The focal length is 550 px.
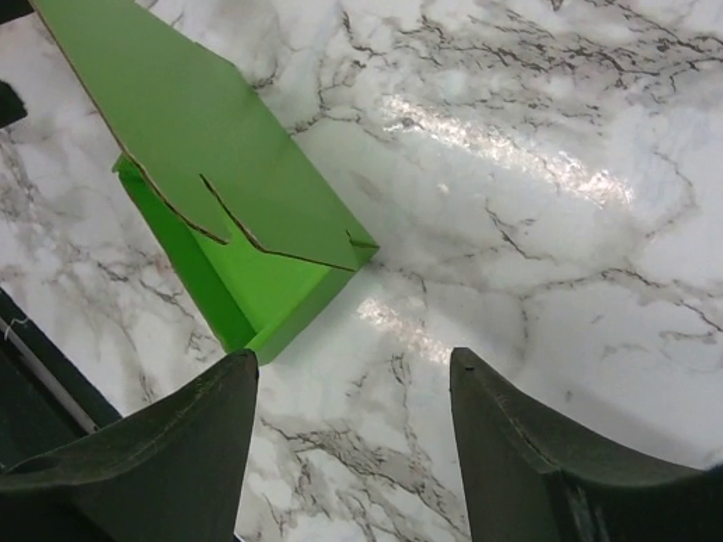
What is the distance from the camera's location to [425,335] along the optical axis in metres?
0.221

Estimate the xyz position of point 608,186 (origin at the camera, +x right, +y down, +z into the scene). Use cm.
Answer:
(8.5, -2.9, 18.8)

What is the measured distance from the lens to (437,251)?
0.220 m

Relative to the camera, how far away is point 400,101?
0.759 ft

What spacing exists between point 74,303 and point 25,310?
0.182 ft

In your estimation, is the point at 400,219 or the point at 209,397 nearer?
the point at 209,397

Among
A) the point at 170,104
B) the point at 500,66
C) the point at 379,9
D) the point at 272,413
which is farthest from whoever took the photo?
the point at 272,413

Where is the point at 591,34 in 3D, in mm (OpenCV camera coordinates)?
(81, -83, 193)

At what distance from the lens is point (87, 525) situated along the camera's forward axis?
0.199 ft

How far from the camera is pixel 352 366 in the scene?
0.238 metres

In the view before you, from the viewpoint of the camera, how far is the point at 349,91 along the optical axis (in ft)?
0.802

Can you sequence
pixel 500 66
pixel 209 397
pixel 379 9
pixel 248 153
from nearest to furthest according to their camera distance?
1. pixel 209 397
2. pixel 248 153
3. pixel 500 66
4. pixel 379 9

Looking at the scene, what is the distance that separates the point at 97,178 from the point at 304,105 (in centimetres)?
15.6

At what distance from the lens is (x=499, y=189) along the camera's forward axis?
208 millimetres

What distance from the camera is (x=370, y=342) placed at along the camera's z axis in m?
0.234

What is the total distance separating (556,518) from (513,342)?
14.6cm

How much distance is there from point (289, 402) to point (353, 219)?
0.298 feet

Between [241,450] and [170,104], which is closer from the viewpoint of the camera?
[241,450]

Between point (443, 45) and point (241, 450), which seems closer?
point (241, 450)

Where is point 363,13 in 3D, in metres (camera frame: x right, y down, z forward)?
(0.001, -0.112, 0.242)

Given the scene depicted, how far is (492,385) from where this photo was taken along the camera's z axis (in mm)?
110

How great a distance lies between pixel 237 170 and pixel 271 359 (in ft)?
0.374

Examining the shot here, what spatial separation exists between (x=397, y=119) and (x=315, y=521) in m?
0.181
